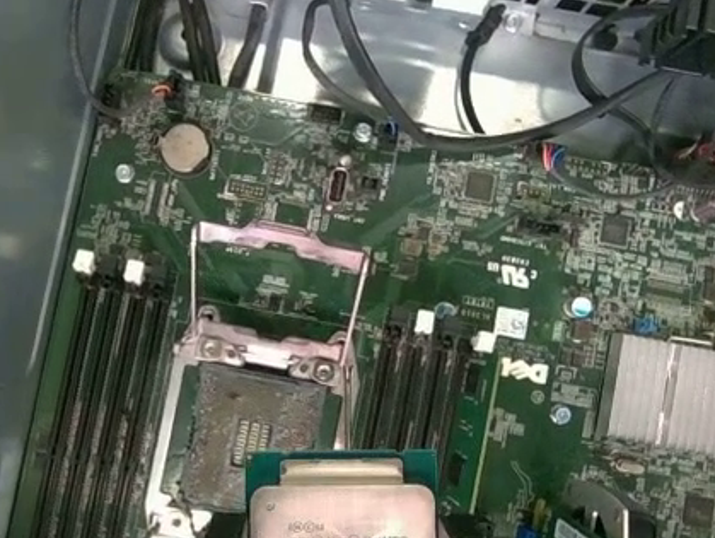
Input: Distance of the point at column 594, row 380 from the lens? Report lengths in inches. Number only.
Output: 11.1
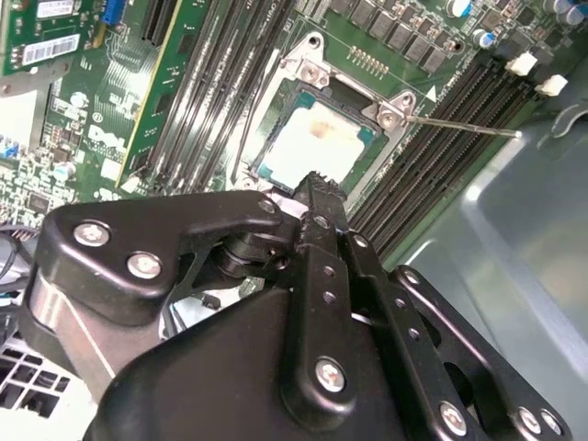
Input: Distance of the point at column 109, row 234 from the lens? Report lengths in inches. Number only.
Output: 2.8
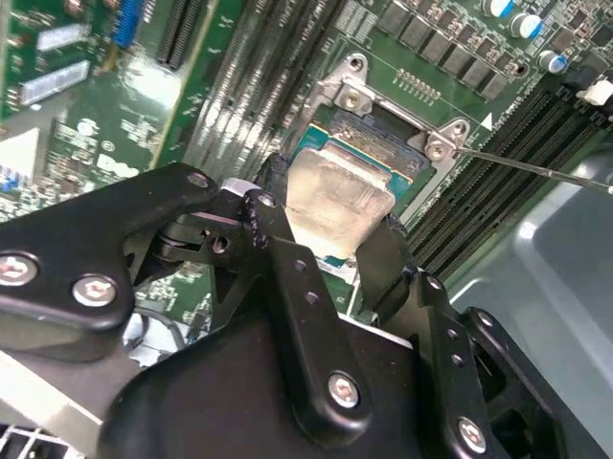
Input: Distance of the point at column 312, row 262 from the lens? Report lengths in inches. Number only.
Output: 3.6
